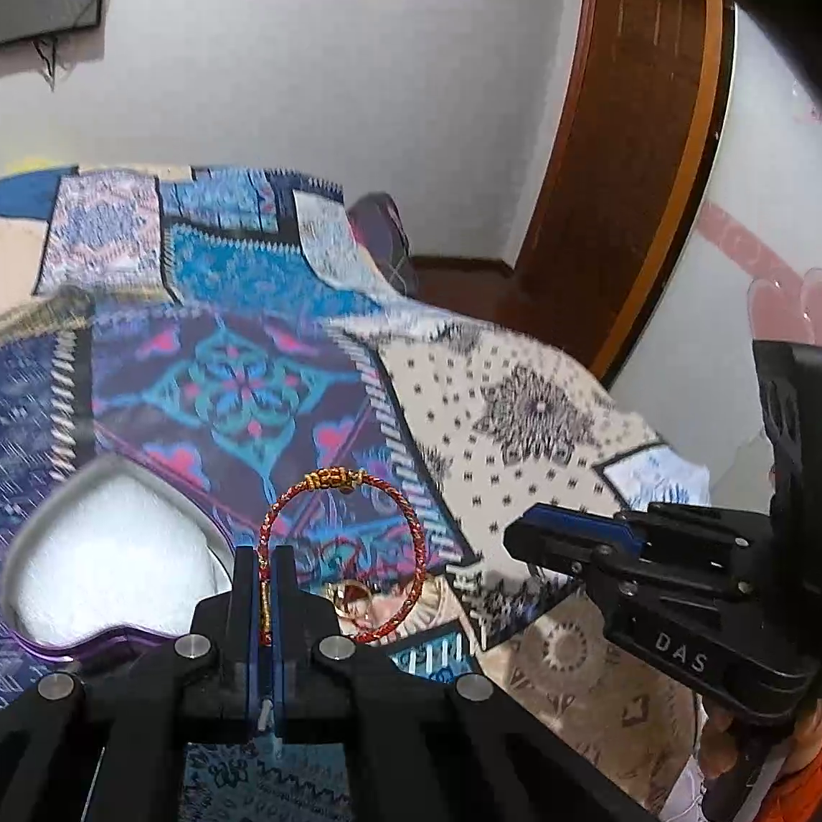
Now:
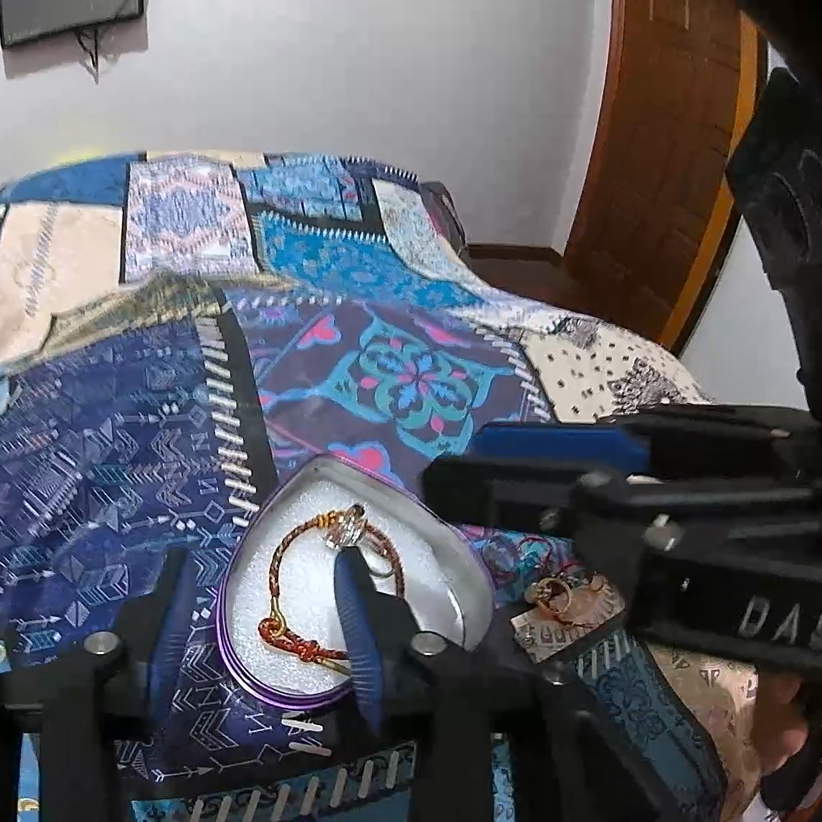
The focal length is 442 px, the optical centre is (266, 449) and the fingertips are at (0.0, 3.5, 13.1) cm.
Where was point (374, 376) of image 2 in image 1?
[198, 383]
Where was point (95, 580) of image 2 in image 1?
out of view
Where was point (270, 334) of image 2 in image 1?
[116, 346]
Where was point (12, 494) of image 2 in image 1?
out of view
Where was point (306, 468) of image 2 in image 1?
[99, 466]
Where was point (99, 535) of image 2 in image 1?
out of view
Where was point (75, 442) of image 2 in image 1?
out of view
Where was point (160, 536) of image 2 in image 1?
out of view
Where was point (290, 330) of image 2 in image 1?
[134, 342]
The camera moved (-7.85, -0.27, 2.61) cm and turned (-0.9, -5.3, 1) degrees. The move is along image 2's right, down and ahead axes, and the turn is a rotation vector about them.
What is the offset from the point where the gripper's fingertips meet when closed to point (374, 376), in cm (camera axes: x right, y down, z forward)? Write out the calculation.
Same point in image 1: (198, 383)
Lens distortion: small
Without the rotation = (198, 383) rotated by (0.9, 5.3, -1) degrees = (238, 377)
Parallax in x = 238 - 374 = -136 px
Pixels from centre = 238 - 266 = -28 px
Depth = (focal length * move right - pixels from centre * move ahead) / parallax = (442 * (-7.85) - (-28) * 2.61) / (-136) = (-3469.7 - (-73.08)) / (-136) = -3396.62 / (-136) = 25.0 cm
Right of the camera = (x - centre x) * depth / focal length = (374 - 266) * 25.0 / 442 = 6.1 cm
Down from the camera = (y - centre y) * depth / focal length = (376 - 449) * 25.0 / 442 = -4.1 cm
Offset = (right, down, depth) - fingertips = (6.1, -4.1, 25.0) - (0.0, 3.5, 13.1) = (6.1, -7.6, 11.9) cm
Would closing now pinch that exact spot? no
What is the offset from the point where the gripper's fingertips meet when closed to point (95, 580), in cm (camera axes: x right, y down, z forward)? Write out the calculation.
Same point in image 1: out of view, so can't triangulate
Depth by eye ~ 17.4 cm
Right of the camera ~ -7.4 cm
Down from the camera ~ 5.6 cm
Offset = (right, down, depth) - fingertips = (-7.4, 5.6, 17.4) - (0.0, 3.5, 13.1) = (-7.4, 2.1, 4.3) cm
Would closing now pinch that exact spot? no
